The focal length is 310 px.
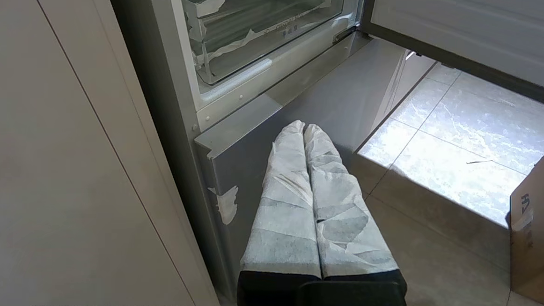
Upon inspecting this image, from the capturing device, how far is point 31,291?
0.430 m

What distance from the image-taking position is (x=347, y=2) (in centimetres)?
74.7

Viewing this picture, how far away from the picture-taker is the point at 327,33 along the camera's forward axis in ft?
2.353

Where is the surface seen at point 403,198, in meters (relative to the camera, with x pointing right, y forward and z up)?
(0.590, 1.388, -0.203)

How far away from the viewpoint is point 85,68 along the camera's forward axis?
345 millimetres

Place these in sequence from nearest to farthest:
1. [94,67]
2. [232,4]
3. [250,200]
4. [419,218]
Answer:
[94,67]
[232,4]
[250,200]
[419,218]

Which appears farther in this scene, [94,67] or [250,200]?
[250,200]

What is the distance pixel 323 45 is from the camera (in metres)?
0.714

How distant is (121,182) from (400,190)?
1267 millimetres

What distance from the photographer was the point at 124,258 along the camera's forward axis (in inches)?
21.58

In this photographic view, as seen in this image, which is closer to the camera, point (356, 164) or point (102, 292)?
point (102, 292)

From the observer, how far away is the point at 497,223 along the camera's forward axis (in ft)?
4.216

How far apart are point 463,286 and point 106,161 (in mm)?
1234

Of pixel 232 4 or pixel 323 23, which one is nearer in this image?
pixel 232 4

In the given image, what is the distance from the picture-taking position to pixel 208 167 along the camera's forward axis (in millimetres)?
499

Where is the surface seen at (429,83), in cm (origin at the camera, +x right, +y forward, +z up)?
(105.0, 204.9, 47.1)

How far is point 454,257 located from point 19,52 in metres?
1.392

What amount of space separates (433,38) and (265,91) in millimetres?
400

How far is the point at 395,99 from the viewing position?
1.609 metres

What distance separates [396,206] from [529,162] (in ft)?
2.608

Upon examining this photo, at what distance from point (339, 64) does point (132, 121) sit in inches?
18.14

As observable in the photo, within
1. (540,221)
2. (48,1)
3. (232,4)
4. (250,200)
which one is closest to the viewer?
(48,1)

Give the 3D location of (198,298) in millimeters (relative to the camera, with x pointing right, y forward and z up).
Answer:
(-204, 854, -400)
